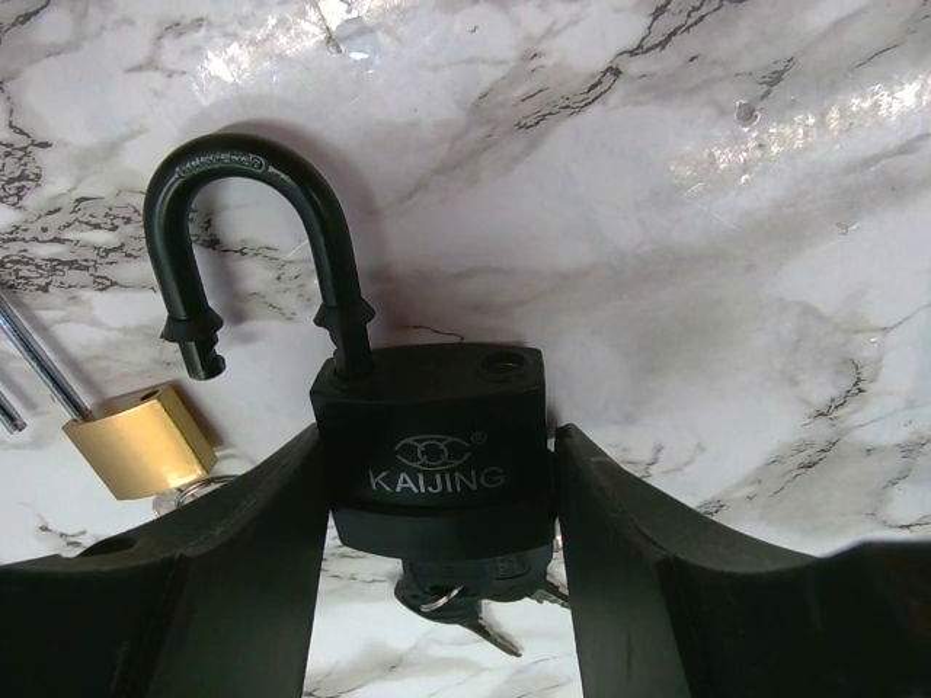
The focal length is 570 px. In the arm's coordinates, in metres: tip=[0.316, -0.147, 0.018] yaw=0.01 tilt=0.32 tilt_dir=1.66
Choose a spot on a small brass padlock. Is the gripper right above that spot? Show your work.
Small brass padlock: at (138, 441)
Going straight down, the gripper lands at: (445, 427)
Offset right in the image ≈ -0.080 m
Offset up in the image ≈ -0.001 m
Image right, in the arm's axes = (cos(yaw), sin(yaw)) = (cos(0.01), sin(0.01)) = (1.000, 0.010)
Image up, in the arm's axes = (-sin(yaw), cos(yaw)) = (-0.010, 1.000)
Move = offset right × image right + offset up × image up = -0.080 × (1.000, 0.010) + (-0.001) × (-0.010, 1.000) = (-0.080, -0.002) m
New position = tip + move = (0.316, -0.147) + (-0.080, -0.002) = (0.236, -0.149) m
Length of the move = √((-0.080)² + (-0.002)²) = 0.080 m
Lined up (within 0.02 m)? 0.080 ≥ 0.02, so no
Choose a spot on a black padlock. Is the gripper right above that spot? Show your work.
Black padlock: at (434, 438)
Going straight down, the gripper lands at: (445, 427)
Offset right in the image ≈ 0.000 m
Offset up in the image ≈ 0.015 m
Image right, in the arm's axes = (cos(yaw), sin(yaw)) = (cos(0.01), sin(0.01)) = (1.000, 0.010)
Image up, in the arm's axes = (-sin(yaw), cos(yaw)) = (-0.010, 1.000)
Move = offset right × image right + offset up × image up = 0.000 × (1.000, 0.010) + 0.015 × (-0.010, 1.000) = (0.000, 0.015) m
New position = tip + move = (0.316, -0.147) + (0.000, 0.015) = (0.316, -0.132) m
Length of the move = √(0.000² + 0.015²) = 0.015 m
Lined up (within 0.02 m)? 0.015 < 0.02, so yes
